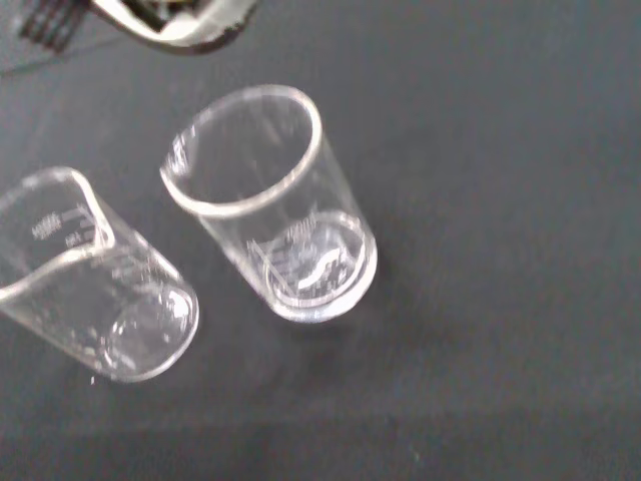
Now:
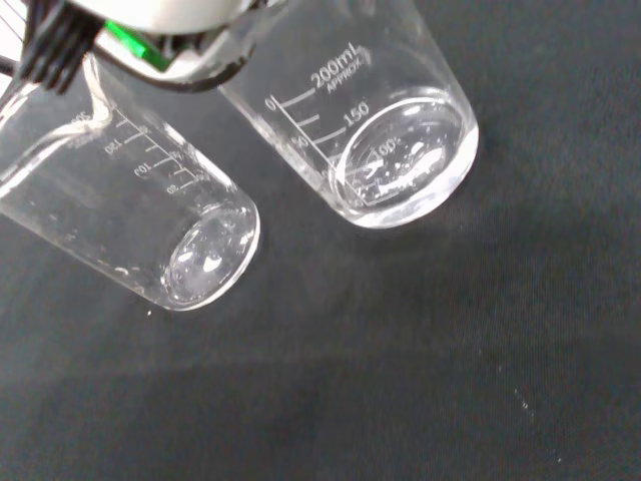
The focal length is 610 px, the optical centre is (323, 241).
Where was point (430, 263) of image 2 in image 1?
[345, 350]
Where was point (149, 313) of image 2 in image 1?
[93, 382]
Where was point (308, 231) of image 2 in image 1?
[243, 317]
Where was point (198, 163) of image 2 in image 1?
[155, 260]
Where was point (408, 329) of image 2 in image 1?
[332, 401]
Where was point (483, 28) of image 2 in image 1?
[375, 168]
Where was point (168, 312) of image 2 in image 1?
[113, 382]
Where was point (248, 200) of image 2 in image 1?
[189, 288]
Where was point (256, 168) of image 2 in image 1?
[189, 256]
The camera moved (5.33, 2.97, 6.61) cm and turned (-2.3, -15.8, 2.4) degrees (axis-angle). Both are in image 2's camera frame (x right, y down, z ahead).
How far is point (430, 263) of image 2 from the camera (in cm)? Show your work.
Match in image 1: (345, 350)
Lens distortion: small
Corrected for the turn = (345, 350) rotated by (2.3, 15.8, -2.4) degrees = (523, 325)
Parallax in x = 523 − 430 = 93 px
Pixels from centre = 523 − 323 = 200 px
Depth = (focal length × move right − pixels from centre × move ahead) ÷ parallax = (610 × 5.33 − 200 × 6.61) ÷ 93 = (3251.3 − 1322) ÷ 93 = 1929.3 ÷ 93 = 20.7 cm
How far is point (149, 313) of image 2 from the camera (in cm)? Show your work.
Match in image 1: (93, 382)
Lens distortion: small
Corrected for the turn = (93, 382) rotated by (2.3, 15.8, -2.4) degrees = (277, 354)
Parallax in x = 277 − 149 = 128 px
Pixels from centre = 277 − 323 = -46 px
Depth = (focal length × move right − pixels from centre × move ahead) ÷ parallax = (610 × 5.33 − (-46) × 6.61) ÷ 128 = (3251.3 − (-304.06)) ÷ 128 = 3555.36 ÷ 128 = 27.8 cm
